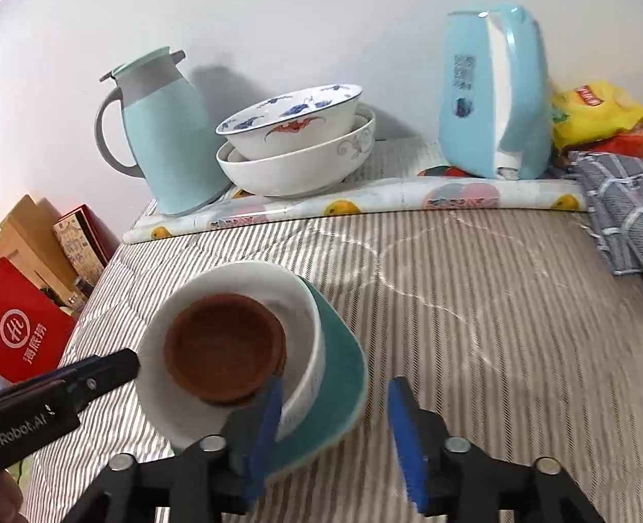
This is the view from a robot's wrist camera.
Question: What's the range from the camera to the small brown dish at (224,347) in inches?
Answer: 7.2 inches

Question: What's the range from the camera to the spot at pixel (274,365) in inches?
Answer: 6.6 inches

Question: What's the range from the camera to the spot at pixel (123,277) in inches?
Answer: 14.6 inches

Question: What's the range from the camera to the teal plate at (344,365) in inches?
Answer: 6.8 inches

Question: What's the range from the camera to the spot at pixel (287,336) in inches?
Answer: 7.2 inches

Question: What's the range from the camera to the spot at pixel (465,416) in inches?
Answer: 6.7 inches

